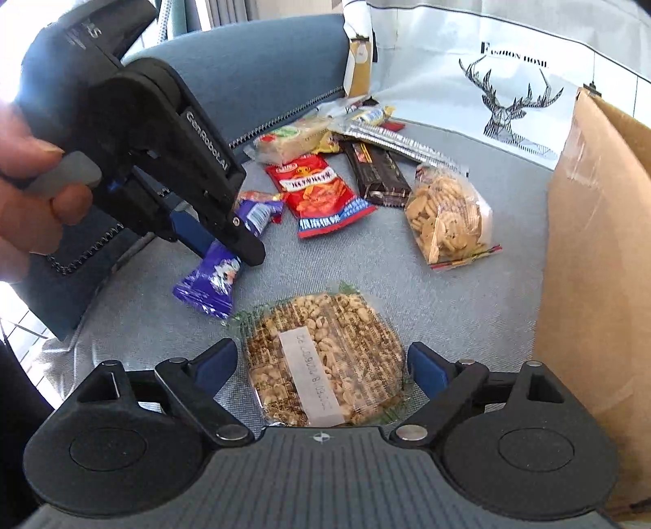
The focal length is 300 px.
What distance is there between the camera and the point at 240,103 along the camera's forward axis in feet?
0.92

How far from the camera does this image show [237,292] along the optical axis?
20.4 cm

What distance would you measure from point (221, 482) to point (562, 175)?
0.33 m

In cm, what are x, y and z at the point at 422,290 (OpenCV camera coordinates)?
(6.7, 1.2, 19.7)

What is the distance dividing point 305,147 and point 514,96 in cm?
36.4

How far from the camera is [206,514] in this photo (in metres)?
0.03

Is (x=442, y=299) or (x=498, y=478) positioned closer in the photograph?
(x=498, y=478)

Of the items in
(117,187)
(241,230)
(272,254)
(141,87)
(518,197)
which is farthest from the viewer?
(518,197)

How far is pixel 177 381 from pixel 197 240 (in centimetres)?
13.1

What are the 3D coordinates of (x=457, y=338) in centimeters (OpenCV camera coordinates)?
(8.3, 4.0, 17.2)

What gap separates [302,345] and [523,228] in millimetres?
232

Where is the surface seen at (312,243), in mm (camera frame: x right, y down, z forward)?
(-7, -23, 232)

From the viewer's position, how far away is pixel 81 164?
0.334ft

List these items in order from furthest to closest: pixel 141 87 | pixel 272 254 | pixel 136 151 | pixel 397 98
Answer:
1. pixel 397 98
2. pixel 272 254
3. pixel 136 151
4. pixel 141 87

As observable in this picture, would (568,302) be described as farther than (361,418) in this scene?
Yes

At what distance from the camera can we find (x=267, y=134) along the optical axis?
0.31 m

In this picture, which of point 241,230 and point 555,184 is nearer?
point 241,230

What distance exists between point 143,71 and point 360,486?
0.472ft

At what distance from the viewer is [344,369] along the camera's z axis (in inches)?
4.44

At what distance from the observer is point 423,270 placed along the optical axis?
0.21 metres

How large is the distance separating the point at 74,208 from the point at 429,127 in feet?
1.36

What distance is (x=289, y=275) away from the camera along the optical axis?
0.21m

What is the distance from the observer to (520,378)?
0.236 feet
